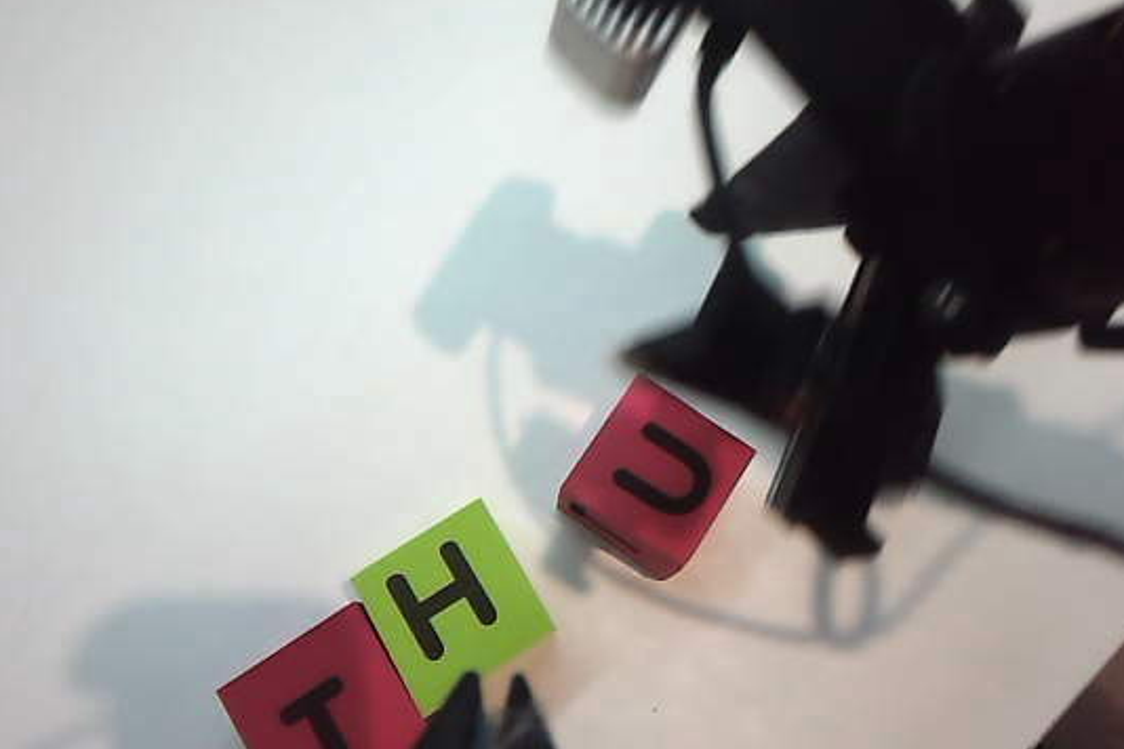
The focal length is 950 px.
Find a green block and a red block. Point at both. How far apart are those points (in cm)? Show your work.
Green block: pixel (451, 600), depth ≈ 31.9 cm
Red block: pixel (647, 487), depth ≈ 32.7 cm
Offset across the image ≈ 7.5 cm
Depth offset = 32.7 − 31.9 = 0.8 cm
Distance = √(offset across the image² + depth offset²) = √(7.5² + 0.8²) = 7.5 cm
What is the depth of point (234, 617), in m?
0.361
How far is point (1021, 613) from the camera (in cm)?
37.6
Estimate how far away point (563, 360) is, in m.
0.398
